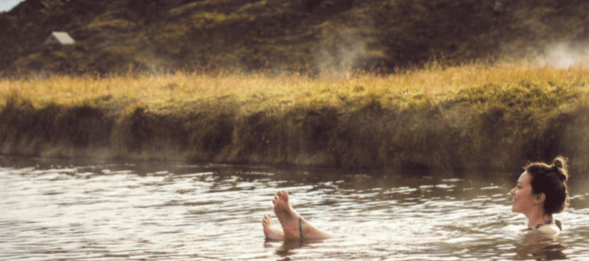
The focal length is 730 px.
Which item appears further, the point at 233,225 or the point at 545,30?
the point at 545,30

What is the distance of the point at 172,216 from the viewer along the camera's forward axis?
446 inches

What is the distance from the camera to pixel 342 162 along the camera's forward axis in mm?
18459

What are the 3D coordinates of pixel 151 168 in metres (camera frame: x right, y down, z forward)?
(-3.69, 0.98, 19.17)

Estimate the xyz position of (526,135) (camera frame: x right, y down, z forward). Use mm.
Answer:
(5279, 118, 16441)

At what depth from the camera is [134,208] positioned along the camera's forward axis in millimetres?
12201

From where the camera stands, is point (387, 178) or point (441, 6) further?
point (441, 6)

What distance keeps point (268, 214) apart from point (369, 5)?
72.0 m

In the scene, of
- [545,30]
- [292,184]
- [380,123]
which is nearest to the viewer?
[292,184]

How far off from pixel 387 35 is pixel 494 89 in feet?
177

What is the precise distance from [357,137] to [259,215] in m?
7.72

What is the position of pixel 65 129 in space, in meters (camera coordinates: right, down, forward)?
(-7.29, -0.03, 23.76)

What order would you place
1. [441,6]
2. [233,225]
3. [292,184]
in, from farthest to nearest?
[441,6]
[292,184]
[233,225]

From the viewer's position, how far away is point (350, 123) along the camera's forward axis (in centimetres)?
1888

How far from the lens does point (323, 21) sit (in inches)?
3130

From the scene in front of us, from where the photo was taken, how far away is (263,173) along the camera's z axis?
57.8 feet

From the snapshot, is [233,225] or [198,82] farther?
[198,82]

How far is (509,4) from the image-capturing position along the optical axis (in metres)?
73.0

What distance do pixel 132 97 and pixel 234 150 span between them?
5264 mm

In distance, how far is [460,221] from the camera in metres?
10.0

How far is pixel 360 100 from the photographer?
19381mm

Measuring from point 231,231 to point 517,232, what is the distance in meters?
3.69

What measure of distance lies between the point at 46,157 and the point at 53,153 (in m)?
0.49
